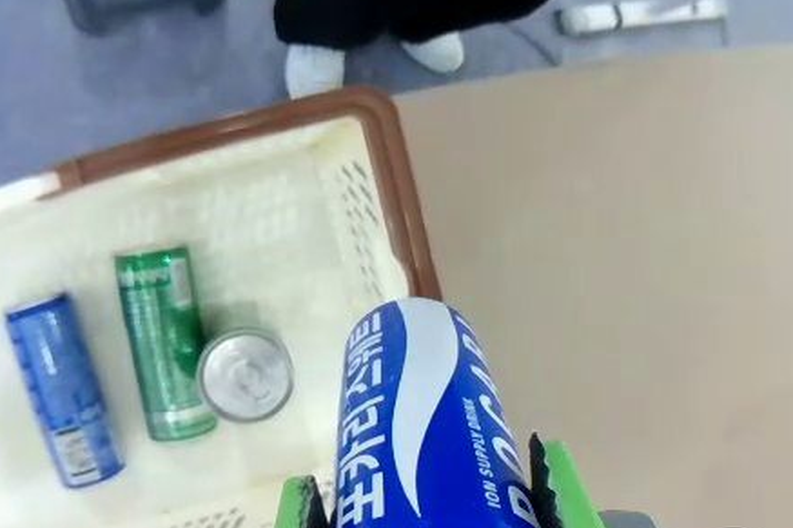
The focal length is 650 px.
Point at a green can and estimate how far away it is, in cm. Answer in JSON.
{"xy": [162, 340], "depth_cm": 40.9}
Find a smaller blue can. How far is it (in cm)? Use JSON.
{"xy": [64, 387], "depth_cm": 39.5}
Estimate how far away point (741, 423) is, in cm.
59.9
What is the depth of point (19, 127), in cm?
99.9
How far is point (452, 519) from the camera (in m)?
0.117
